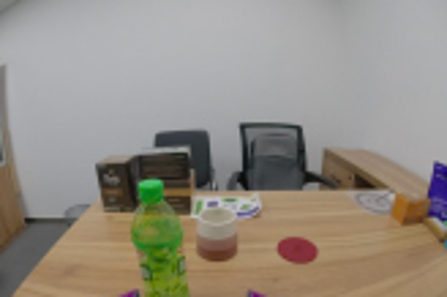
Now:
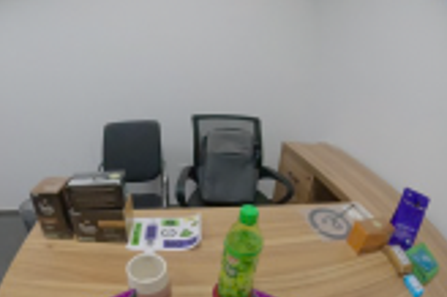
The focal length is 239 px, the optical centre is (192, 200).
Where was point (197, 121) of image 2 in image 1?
[244, 129]
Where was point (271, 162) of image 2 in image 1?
[314, 167]
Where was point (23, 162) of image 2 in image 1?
[70, 169]
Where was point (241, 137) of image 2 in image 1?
[286, 142]
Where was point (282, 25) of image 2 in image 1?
[313, 39]
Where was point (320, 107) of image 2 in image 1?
[355, 116]
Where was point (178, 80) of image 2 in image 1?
[223, 93]
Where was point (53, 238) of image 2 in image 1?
[113, 211]
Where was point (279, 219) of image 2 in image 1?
[329, 199]
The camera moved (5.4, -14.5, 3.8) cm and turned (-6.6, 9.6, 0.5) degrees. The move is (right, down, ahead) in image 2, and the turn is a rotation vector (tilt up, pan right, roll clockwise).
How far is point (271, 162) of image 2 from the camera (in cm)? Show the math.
Same point in image 1: (314, 167)
Lens distortion: too large to triangulate
Depth: about 189.5 cm
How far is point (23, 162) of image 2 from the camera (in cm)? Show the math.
Same point in image 1: (70, 169)
Lens distortion: too large to triangulate
Depth: about 166.4 cm
